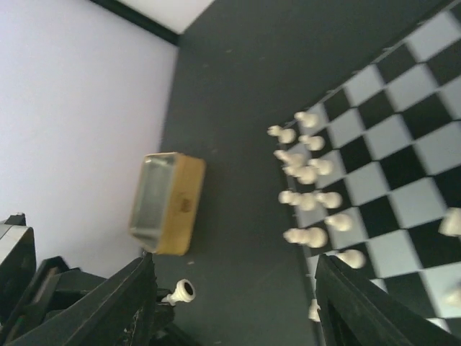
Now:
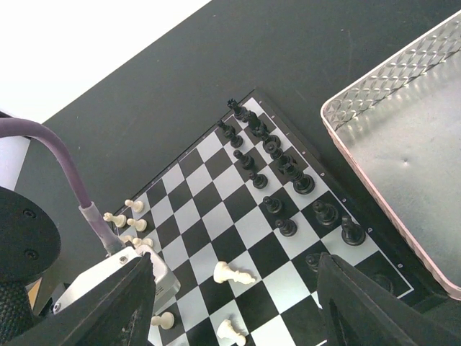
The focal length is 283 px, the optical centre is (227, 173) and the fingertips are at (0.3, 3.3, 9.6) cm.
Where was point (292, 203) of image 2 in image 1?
out of view
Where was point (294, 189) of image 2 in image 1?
out of view
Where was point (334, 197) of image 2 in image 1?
out of view
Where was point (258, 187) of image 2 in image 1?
out of view
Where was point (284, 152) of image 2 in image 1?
out of view
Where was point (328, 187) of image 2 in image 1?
out of view
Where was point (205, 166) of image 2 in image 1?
[421, 69]
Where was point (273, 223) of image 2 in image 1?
out of view
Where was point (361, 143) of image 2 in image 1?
out of view
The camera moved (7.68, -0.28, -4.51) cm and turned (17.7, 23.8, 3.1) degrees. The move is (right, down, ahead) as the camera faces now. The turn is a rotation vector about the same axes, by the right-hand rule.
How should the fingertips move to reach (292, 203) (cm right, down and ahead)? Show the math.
Same point in image 1: out of view, so can't triangulate
Estimated depth: about 26.2 cm
Right of the camera = (x - centre x) * depth / focal length = (292 - 227) * 26.2 / 283 = 6.0 cm
Down from the camera = (y - centre y) * depth / focal length = (203 - 173) * 26.2 / 283 = 2.8 cm
Offset = (right, down, depth) - fingertips = (6.0, 2.8, 26.2) - (0.3, 3.3, 9.6) = (5.7, -0.5, 16.6) cm
If I closed now, would that point be between the fingertips? no
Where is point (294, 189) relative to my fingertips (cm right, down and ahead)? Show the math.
Same point in image 1: out of view, so can't triangulate
Estimated depth: about 26.1 cm
Right of the camera = (x - centre x) * depth / focal length = (294 - 227) * 26.1 / 283 = 6.2 cm
Down from the camera = (y - centre y) * depth / focal length = (189 - 173) * 26.1 / 283 = 1.5 cm
Offset = (right, down, depth) - fingertips = (6.2, 1.5, 26.1) - (0.3, 3.3, 9.6) = (5.9, -1.8, 16.5) cm
If I closed now, would that point be between the fingertips? no
